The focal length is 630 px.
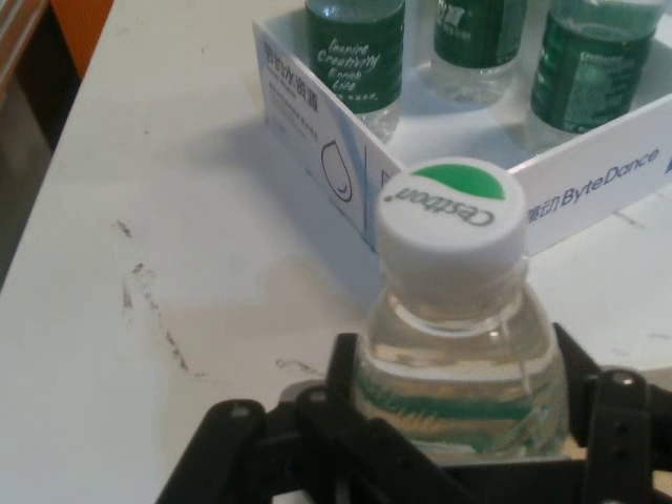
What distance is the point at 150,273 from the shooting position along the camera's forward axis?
14.58 inches

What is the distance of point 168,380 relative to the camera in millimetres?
322

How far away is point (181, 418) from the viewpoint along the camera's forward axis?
30.8 centimetres

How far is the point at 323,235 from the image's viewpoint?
1.268 ft

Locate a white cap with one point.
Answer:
(452, 223)

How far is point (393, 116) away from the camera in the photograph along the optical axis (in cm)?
42.2

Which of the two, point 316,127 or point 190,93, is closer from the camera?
point 316,127

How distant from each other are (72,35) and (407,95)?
0.56m

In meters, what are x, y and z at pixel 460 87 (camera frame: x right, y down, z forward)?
(0.088, -0.117, 0.455)

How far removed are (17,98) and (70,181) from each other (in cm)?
53.0

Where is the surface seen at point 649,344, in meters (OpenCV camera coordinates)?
(0.160, 0.048, 0.329)

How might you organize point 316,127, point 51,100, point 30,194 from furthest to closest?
point 51,100, point 30,194, point 316,127

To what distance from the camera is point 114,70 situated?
0.51 meters

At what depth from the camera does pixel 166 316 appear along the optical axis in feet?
1.14

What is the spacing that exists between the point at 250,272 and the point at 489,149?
18.6 cm

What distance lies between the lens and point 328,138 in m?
0.37

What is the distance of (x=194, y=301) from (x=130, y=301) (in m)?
0.04

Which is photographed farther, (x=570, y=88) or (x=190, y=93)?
(x=190, y=93)
